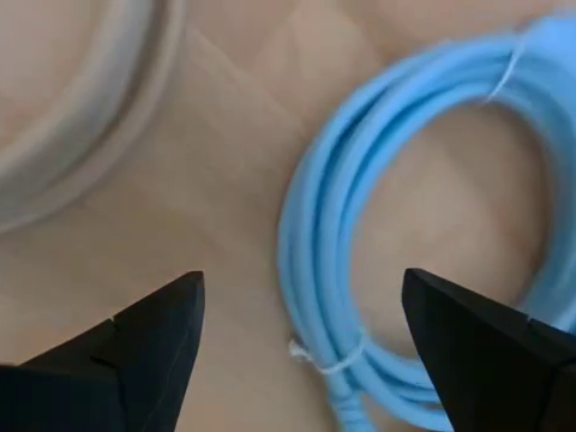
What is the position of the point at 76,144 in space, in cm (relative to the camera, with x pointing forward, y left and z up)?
(10.1, 5.7, 1.9)

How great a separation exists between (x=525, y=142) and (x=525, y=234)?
4.0 centimetres

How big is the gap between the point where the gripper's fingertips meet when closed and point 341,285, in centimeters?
2.0

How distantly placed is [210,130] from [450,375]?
8.8 cm

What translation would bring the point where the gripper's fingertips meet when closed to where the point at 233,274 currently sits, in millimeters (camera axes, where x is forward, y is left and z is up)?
(16, 22, 0)

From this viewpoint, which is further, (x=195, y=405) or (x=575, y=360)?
(x=195, y=405)

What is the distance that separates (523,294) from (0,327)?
198 millimetres

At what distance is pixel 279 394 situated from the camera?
0.467 feet

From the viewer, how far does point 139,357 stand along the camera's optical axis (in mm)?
63

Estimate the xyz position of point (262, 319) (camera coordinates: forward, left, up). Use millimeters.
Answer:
(133, 9, -36)

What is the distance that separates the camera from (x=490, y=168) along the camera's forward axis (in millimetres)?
156

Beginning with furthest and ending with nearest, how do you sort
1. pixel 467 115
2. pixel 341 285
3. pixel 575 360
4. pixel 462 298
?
pixel 467 115 → pixel 341 285 → pixel 462 298 → pixel 575 360

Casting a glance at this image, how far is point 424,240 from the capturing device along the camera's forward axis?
0.497ft

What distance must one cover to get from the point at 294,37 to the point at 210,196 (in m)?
0.054

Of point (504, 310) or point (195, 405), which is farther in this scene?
point (195, 405)

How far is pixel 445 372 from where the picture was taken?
87mm

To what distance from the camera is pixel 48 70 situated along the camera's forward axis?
9.5 centimetres

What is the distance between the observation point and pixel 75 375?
46 millimetres

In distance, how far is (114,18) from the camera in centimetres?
9.8

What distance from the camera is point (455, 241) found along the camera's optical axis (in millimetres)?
157

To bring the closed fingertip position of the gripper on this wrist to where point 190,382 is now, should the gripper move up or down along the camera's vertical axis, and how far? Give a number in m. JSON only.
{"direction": "down", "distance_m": 0.037}

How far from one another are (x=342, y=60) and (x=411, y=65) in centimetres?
2.1

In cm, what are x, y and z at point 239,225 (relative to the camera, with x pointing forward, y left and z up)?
(12.3, 1.6, -0.3)

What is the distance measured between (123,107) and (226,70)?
3.1cm

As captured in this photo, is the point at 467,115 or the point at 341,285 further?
the point at 467,115

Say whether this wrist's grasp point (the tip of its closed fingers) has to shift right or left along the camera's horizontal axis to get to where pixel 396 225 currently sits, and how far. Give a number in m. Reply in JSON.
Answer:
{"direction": "right", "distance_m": 0.036}

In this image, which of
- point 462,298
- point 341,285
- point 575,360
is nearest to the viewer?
point 575,360
